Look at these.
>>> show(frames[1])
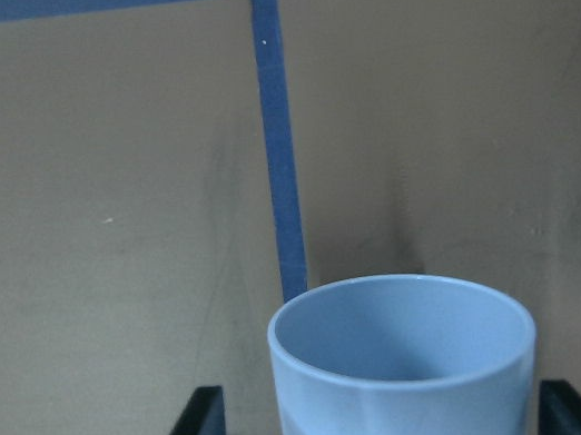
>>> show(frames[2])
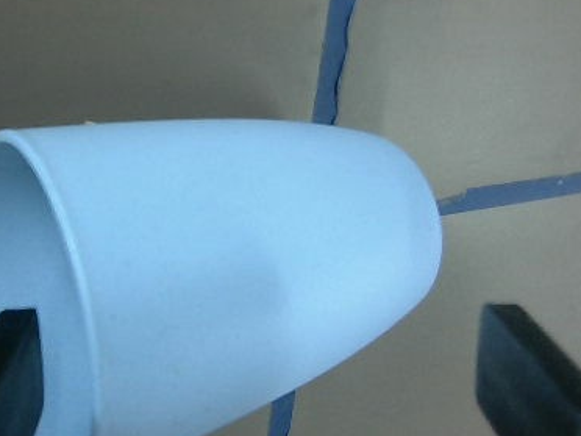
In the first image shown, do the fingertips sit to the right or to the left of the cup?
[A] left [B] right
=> A
